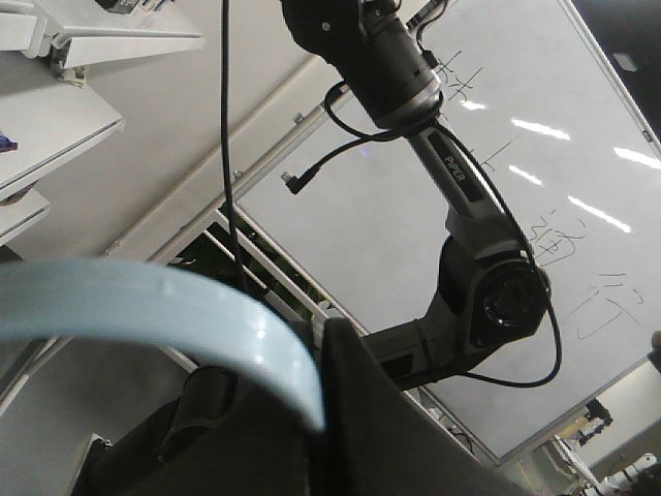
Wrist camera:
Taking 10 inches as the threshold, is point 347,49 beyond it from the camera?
Yes
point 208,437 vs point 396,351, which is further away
That would be point 396,351.
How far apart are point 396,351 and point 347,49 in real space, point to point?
It comes to 10.4 inches.
